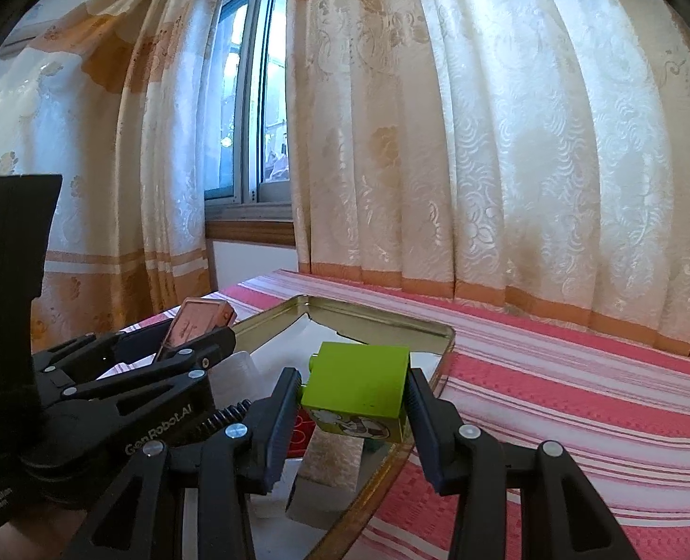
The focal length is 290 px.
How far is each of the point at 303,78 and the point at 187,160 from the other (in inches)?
18.34

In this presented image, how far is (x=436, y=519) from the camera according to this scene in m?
0.13

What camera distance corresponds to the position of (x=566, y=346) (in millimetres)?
310

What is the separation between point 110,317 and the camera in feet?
2.71

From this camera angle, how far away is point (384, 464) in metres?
0.13

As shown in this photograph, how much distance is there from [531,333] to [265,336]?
36.4cm

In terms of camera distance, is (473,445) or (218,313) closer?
(473,445)

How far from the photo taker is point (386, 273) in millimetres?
532

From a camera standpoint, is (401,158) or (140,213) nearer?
(401,158)

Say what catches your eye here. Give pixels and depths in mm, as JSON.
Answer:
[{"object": "beige block", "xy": [333, 471], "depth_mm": 103}, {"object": "lime-green toy brick", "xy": [357, 384], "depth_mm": 102}]

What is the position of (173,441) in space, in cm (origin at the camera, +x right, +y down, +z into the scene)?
(-6.3, 5.7, 7.9)

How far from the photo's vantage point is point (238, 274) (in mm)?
861

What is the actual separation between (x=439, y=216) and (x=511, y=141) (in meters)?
0.18

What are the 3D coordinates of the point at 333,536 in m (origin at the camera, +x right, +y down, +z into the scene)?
(-0.006, 0.108, 0.087)

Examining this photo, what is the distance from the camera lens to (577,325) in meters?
0.35

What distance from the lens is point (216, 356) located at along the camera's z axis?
0.14m

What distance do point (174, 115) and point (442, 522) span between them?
101.4 cm

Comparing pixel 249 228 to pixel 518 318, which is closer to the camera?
pixel 518 318
